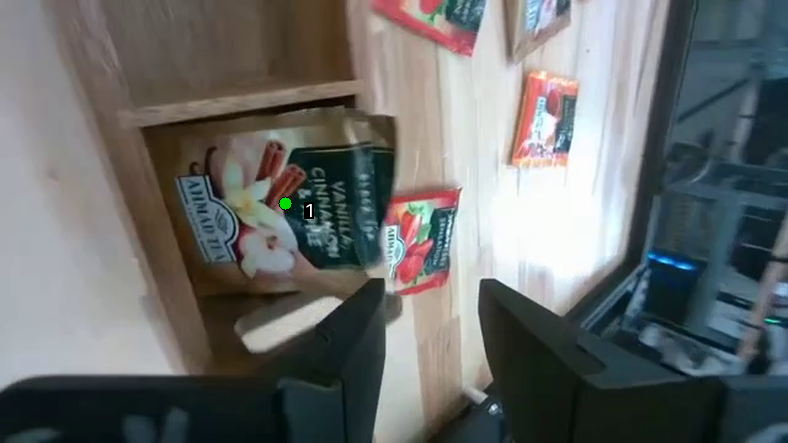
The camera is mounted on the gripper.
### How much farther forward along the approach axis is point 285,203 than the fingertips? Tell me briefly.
About 24 mm along the axis.

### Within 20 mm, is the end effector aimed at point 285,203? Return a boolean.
false

